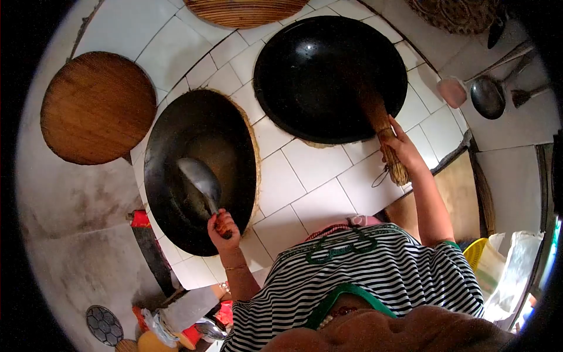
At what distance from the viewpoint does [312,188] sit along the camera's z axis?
0.502 metres

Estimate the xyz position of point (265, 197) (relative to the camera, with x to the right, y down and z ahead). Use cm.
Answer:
(-7.9, 6.6, 53.8)

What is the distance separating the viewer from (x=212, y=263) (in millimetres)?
616

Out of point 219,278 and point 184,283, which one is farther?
point 184,283

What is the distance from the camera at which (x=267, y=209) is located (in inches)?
21.11

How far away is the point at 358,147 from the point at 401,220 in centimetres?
24.4

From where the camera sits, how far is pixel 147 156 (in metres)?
0.661

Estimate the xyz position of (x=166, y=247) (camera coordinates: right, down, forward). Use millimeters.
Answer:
(-611, 353, 674)

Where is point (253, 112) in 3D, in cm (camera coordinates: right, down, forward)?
(-11.7, -19.7, 53.2)

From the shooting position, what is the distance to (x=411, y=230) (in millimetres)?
423

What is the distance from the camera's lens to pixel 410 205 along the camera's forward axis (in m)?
0.424

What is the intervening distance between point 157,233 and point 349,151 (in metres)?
0.912

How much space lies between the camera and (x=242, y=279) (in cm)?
41.5

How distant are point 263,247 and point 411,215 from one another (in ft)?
1.521

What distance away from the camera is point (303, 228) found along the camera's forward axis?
51.9 cm

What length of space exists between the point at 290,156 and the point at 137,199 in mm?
1829

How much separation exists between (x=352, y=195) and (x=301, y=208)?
0.150 meters

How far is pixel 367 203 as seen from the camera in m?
0.468

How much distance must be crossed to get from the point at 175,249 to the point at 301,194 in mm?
656
